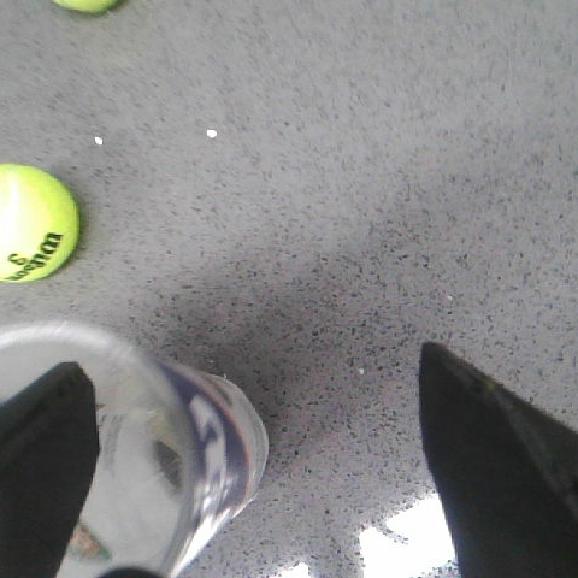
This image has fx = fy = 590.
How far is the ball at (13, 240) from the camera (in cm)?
32.7
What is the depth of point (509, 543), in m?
0.085
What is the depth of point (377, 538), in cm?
30.9
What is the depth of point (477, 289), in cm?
33.6
